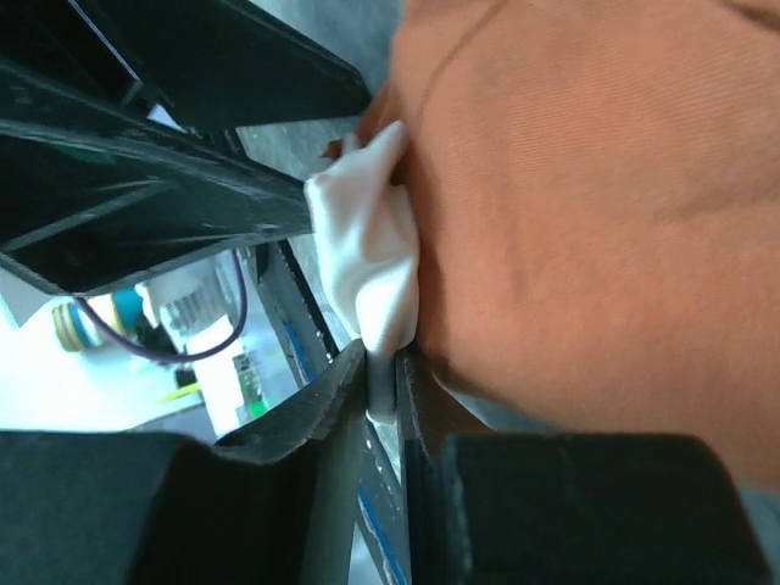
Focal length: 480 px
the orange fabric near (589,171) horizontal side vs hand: Right
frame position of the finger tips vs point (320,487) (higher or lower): Higher
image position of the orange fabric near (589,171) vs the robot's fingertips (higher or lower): Higher
